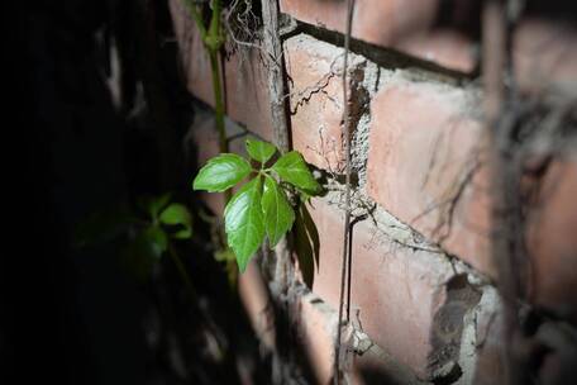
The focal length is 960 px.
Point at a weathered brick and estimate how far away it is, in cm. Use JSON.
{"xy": [430, 164], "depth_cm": 44.9}
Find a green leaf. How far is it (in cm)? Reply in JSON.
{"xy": [244, 222], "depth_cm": 51.9}
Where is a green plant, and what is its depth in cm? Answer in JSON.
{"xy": [257, 194], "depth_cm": 52.4}
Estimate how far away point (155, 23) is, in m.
0.675
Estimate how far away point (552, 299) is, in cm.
41.9
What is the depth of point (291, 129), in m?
0.550
